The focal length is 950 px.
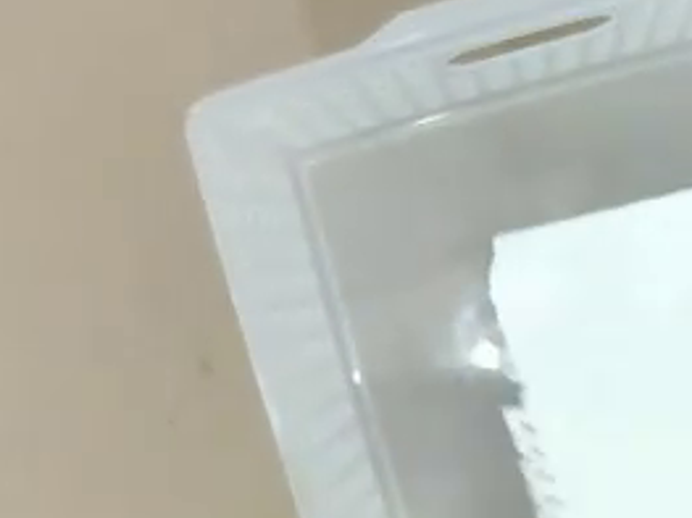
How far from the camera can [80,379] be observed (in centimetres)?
37.6

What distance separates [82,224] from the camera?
375mm

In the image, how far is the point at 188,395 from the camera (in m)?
0.366

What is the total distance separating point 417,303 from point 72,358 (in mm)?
142

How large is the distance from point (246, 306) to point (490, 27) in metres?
0.109

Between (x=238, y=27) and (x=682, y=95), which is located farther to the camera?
(x=238, y=27)

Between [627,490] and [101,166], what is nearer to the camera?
[627,490]

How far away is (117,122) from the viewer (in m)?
0.372

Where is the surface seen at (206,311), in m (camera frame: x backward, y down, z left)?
(-0.364, 0.019, 0.054)

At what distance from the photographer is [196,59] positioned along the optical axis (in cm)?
36.6

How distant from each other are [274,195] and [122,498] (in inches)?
5.53

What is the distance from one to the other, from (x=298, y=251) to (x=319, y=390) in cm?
5.4

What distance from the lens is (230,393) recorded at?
1.189ft

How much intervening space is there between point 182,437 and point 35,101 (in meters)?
0.149

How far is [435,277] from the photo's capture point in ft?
1.134

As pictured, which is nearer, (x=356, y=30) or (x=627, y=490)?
(x=627, y=490)

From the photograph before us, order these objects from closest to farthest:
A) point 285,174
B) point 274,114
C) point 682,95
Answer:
1. point 274,114
2. point 682,95
3. point 285,174

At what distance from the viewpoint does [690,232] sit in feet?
1.065

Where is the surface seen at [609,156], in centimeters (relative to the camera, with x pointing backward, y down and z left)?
(-33.1, -3.7, -9.2)

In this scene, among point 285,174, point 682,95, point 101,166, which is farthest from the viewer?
point 101,166

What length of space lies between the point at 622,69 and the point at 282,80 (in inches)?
4.84

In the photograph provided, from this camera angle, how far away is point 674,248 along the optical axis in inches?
12.83

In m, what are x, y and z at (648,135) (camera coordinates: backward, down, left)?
(-0.327, -0.045, -0.106)
